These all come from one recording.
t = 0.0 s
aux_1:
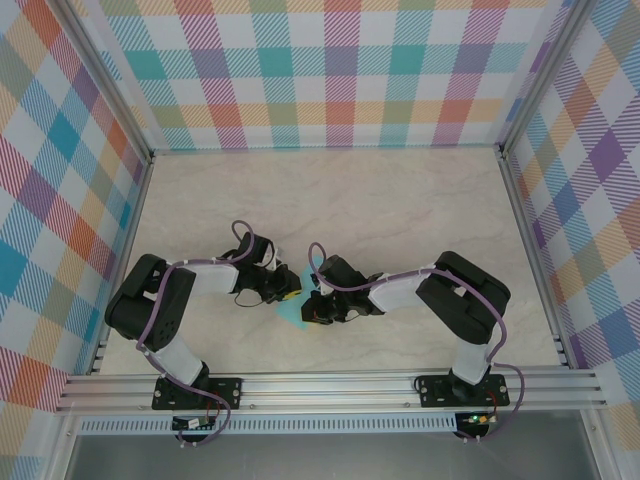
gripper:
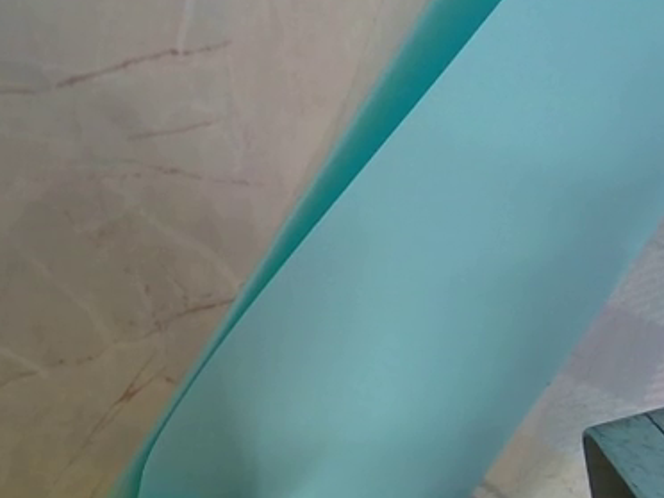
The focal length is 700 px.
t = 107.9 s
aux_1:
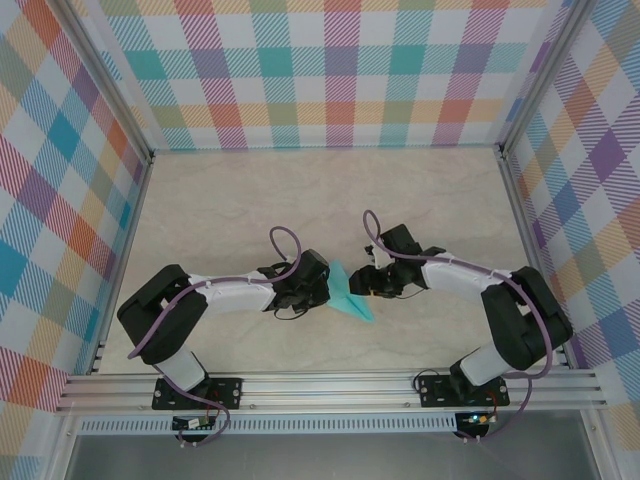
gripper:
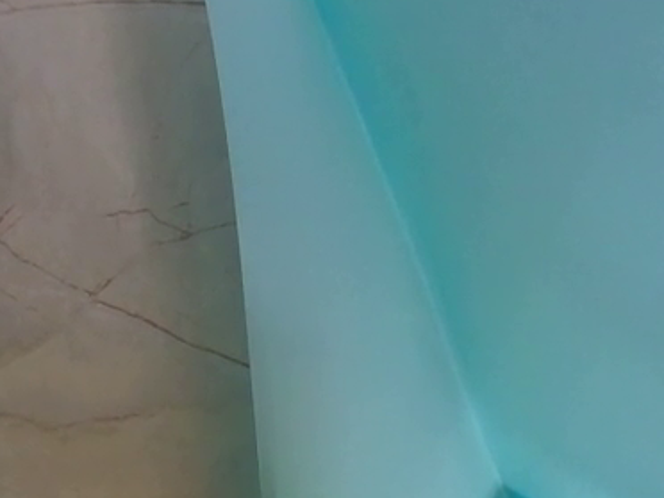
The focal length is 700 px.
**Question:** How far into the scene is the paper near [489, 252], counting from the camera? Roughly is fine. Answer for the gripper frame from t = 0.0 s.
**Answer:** around 12 cm

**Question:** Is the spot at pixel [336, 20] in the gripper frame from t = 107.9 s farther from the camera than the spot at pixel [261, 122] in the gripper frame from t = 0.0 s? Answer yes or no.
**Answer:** yes

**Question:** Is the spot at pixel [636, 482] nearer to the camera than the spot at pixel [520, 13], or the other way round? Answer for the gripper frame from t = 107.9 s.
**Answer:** the spot at pixel [520, 13]

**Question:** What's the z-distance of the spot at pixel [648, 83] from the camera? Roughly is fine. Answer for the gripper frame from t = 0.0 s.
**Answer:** around 14 cm

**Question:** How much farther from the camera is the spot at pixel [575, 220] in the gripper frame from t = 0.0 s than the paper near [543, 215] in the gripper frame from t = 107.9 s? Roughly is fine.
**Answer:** 5 cm

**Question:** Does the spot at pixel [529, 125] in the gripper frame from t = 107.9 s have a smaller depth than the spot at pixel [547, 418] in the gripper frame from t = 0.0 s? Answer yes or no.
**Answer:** yes

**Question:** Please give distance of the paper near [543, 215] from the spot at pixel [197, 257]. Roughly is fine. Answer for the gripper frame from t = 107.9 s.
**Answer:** around 4 cm

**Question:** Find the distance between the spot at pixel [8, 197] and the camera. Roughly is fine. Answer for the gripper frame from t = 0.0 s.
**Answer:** around 5 cm

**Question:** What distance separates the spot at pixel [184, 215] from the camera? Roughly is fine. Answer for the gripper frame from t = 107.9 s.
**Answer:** around 9 cm

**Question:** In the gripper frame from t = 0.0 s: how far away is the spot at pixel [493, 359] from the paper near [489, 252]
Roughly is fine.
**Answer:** around 3 cm

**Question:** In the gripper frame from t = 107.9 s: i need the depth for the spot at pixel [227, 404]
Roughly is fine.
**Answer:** around 10 cm

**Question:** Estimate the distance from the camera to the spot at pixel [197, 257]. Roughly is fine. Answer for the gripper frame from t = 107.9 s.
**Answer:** around 9 cm

